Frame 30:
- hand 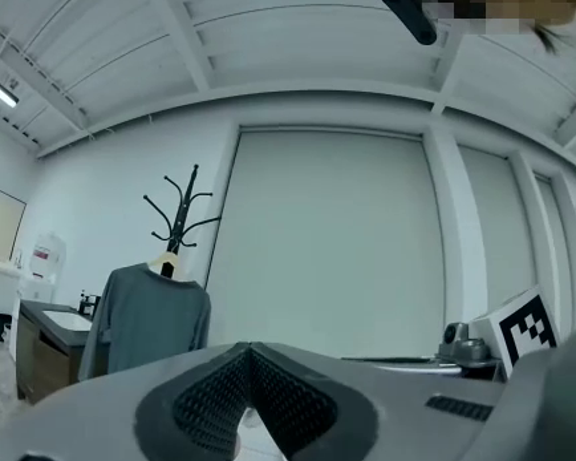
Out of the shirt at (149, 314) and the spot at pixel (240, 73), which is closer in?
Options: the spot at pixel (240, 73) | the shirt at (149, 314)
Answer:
the shirt at (149, 314)
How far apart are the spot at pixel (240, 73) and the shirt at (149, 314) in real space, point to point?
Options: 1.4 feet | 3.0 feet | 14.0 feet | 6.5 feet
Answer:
6.5 feet
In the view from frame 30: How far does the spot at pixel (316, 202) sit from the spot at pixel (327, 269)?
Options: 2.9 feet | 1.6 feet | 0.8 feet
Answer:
1.6 feet
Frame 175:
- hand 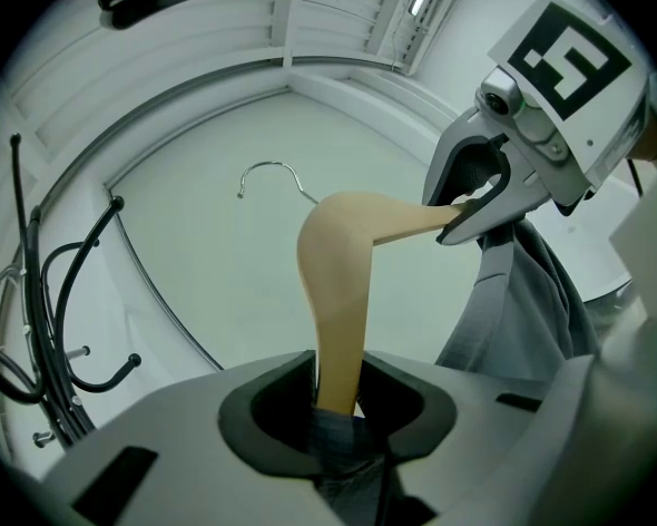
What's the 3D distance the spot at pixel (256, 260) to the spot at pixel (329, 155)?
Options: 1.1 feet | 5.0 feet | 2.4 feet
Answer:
2.4 feet
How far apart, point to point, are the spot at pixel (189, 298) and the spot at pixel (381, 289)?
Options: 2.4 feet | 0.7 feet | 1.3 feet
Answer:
2.4 feet
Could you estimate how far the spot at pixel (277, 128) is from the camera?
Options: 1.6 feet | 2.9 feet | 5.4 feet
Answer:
2.9 feet
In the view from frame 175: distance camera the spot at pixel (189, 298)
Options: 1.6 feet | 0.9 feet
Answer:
1.6 feet
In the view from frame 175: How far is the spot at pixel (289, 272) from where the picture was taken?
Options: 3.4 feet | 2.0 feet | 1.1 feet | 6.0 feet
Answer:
2.0 feet
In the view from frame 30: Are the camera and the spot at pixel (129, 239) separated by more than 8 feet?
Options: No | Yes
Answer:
No
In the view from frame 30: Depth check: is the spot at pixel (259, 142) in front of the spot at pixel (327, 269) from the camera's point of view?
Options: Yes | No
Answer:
No
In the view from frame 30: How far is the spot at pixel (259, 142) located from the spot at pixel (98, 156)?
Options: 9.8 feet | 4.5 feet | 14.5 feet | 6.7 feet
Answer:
6.7 feet
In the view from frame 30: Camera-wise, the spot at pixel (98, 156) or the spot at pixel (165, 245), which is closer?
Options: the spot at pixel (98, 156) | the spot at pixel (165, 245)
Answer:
the spot at pixel (165, 245)
